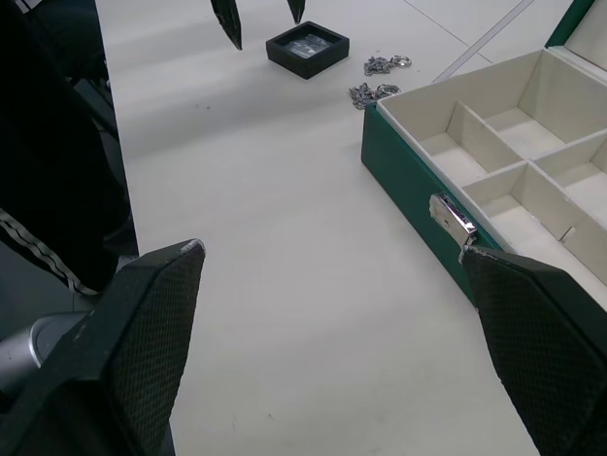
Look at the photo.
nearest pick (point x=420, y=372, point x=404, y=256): point x=420, y=372
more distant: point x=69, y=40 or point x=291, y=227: point x=69, y=40
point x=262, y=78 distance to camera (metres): 0.410
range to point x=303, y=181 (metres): 0.314
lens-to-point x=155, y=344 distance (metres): 0.068
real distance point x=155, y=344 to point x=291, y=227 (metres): 0.219
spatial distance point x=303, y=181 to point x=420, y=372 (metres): 0.169
